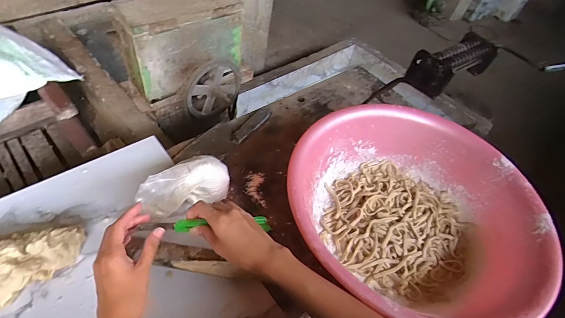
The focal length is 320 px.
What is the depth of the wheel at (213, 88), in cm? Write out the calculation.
Edge pixels: (213, 60), (213, 115)
Actual size ≈ 17.0 cm
Size in the image = 115 - 60 = 55 px
Distance from the camera = focal length · actual size / size in the image = 320 · 17.0 / 55 = 98.9 cm
